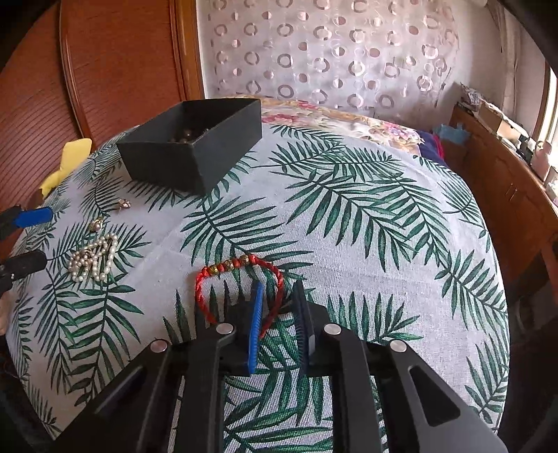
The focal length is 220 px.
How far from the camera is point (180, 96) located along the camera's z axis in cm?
104.4

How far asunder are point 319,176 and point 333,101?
1.917m

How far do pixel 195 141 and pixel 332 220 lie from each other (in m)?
0.126

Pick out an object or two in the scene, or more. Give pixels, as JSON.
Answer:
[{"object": "wooden wardrobe", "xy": [104, 63]}, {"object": "red cord bracelet", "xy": [236, 264]}]

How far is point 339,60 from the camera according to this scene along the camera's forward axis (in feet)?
4.364

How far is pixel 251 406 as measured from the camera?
0.087 m

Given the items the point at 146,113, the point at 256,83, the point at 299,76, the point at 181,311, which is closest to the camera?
the point at 181,311

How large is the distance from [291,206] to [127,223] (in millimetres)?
159

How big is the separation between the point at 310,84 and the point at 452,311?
80.99 inches

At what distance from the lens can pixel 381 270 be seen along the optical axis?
137 millimetres

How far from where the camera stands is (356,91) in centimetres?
150.3

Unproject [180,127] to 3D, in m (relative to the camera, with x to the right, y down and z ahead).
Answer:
(-0.141, -0.156, 0.260)

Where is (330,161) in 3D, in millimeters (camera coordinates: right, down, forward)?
(58, -81, 224)

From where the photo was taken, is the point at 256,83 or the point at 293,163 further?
the point at 256,83

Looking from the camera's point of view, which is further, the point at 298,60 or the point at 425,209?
the point at 298,60

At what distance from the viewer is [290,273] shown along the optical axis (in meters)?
0.139

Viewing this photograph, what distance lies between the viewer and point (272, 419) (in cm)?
8.1

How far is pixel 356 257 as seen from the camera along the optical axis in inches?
5.71
